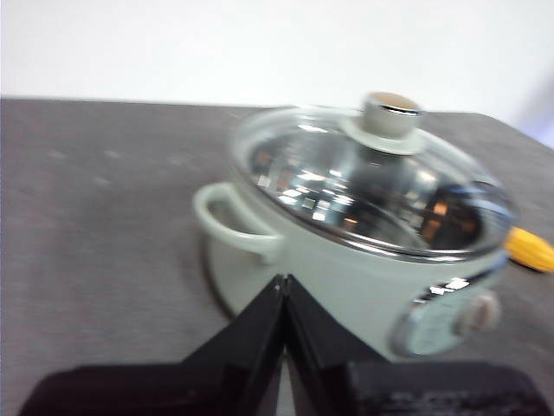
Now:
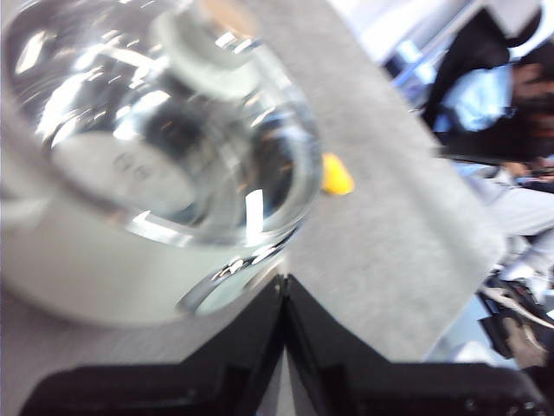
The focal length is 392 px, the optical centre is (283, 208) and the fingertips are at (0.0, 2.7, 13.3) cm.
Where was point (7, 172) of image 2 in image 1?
[257, 219]
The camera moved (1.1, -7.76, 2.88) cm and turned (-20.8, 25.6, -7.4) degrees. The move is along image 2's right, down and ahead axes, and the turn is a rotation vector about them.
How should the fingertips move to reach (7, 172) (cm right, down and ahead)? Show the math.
Same point in image 1: (257, 219)
Lens distortion: small
Without the rotation = (257, 219) rotated by (20.8, -25.6, 7.4) degrees = (61, 42)
Shift in y = 42 − 172 = -130 px
Pixels from centre = 42 − 208 = -166 px
Depth = (focal length × move down − pixels from centre × move ahead) / shift = (392 × (-7.76) − (-166) × 2.88) / (-130) = (-3041.92 − (-478.08)) / (-130) = -2563.84 / (-130) = 19.7 cm
Right of the camera = (x − centre x) × depth / focal length = (7 − 283) × 19.7 / 392 = -13.9 cm
Down from the camera = (y − centre y) × depth / focal length = (172 − 208) × 19.7 / 392 = -1.8 cm
Offset = (right, down, depth) − fingertips = (-13.9, -1.8, 19.7) − (0.0, 2.7, 13.3) = (-13.9, -4.5, 6.4) cm
Between the fingers? no
